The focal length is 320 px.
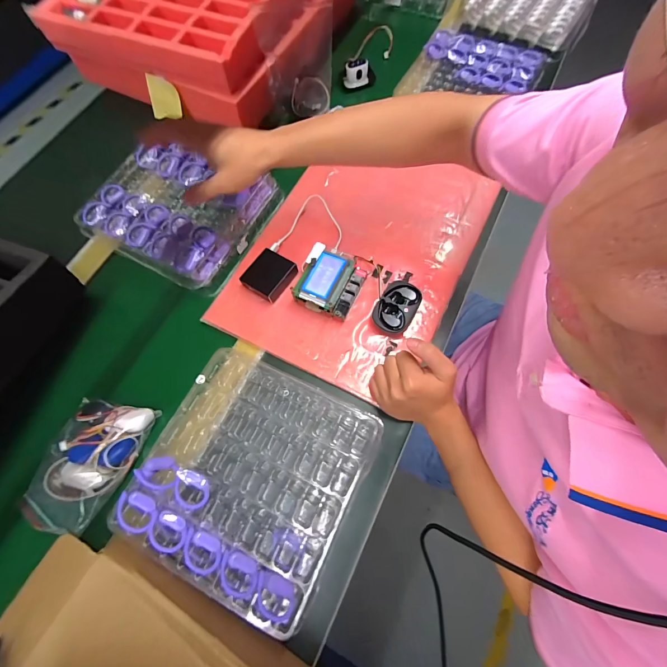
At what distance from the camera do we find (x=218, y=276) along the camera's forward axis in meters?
0.559

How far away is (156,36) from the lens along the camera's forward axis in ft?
1.862

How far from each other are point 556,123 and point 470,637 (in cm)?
139.5

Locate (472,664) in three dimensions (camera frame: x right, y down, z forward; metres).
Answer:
(0.419, 0.998, 0.965)

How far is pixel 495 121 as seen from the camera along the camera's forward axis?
0.339 m

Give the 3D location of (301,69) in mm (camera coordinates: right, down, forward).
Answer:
(-63, -528, 639)

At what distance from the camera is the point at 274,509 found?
38.1cm

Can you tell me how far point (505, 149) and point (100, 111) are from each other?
0.823 metres

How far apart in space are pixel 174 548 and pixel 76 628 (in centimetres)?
10.4

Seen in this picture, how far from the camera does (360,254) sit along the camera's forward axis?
1.814 feet

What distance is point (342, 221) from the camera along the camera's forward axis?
1.881ft

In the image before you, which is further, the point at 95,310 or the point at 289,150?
the point at 95,310

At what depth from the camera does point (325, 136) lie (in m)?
0.408

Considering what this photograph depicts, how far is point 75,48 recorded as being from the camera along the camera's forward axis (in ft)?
2.063

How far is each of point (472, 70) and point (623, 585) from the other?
85.5cm

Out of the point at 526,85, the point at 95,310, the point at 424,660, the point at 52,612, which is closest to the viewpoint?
the point at 52,612

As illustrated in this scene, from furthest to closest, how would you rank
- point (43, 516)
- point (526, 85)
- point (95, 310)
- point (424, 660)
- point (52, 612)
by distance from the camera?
point (424, 660), point (526, 85), point (95, 310), point (43, 516), point (52, 612)

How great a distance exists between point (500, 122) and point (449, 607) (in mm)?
1396

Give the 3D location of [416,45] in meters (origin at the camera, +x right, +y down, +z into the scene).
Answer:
(0.213, -0.744, 0.825)

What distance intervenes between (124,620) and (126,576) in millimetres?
41

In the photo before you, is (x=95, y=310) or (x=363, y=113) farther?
(x=95, y=310)

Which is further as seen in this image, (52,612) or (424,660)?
(424,660)

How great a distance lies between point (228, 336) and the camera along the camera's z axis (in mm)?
517
